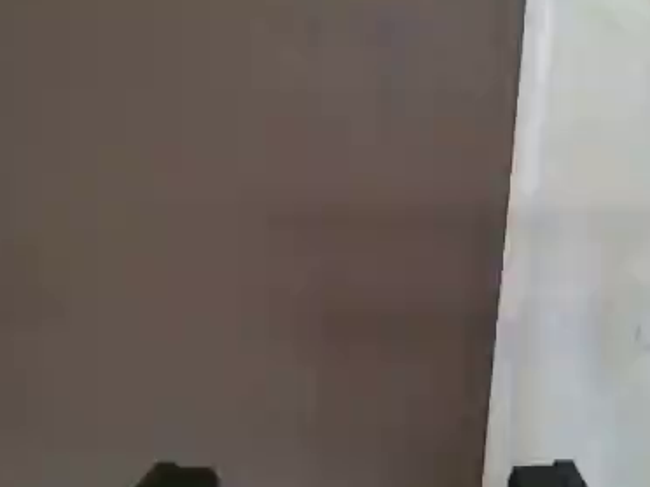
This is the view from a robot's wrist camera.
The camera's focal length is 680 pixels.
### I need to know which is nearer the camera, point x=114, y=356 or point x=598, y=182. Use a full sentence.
The nearer to the camera, of point x=114, y=356 and point x=598, y=182, is point x=598, y=182.

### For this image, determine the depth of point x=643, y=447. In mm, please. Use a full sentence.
The distance from the camera to point x=643, y=447 is 606mm.

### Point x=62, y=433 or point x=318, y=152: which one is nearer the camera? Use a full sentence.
From the camera's viewpoint, the closer of point x=62, y=433 and point x=318, y=152 is point x=318, y=152.

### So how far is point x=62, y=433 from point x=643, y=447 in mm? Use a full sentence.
As the crow flies, point x=62, y=433 to point x=643, y=447 is 561mm.

